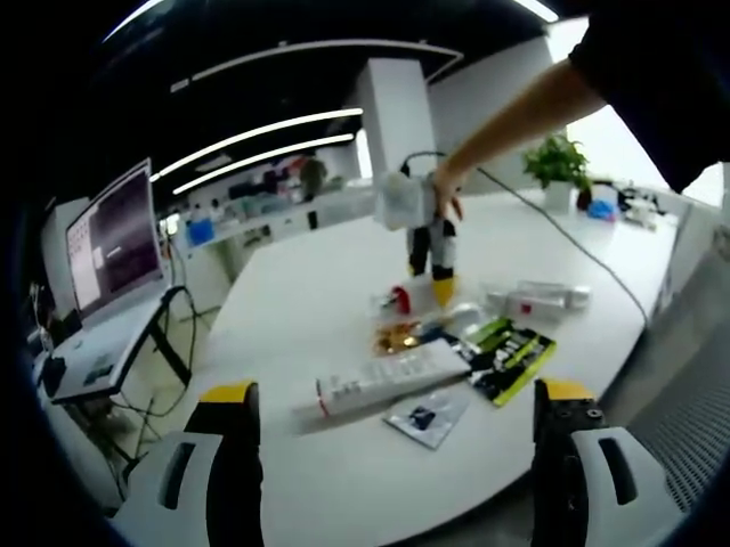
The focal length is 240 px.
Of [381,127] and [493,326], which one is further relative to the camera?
[381,127]

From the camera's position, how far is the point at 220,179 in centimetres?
395.2

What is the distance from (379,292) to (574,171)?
38.88 inches

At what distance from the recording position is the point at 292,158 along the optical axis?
435.7 centimetres

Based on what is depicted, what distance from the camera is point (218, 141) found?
126.23 inches

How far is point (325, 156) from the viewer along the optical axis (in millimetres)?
4552

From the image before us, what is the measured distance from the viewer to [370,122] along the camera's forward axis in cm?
248.3

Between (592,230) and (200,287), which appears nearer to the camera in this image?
(592,230)

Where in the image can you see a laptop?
(111, 245)

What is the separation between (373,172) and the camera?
290.0 cm

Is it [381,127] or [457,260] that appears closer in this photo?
[457,260]

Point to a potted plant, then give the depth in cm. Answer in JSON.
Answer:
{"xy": [556, 166], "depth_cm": 74.0}

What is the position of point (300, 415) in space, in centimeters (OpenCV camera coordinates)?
(-8.8, 13.5, 20.5)

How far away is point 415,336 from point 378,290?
6.44 inches

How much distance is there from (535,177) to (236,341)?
119.4cm

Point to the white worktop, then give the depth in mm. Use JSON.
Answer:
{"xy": [331, 302], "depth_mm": 435}

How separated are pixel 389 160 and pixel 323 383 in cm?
275.6

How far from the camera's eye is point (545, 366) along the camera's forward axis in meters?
0.216

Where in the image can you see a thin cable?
(581, 246)

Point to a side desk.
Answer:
[97,362]

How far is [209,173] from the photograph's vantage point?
3.778 meters

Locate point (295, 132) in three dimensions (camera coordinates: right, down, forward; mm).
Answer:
(-1941, -3117, 4124)
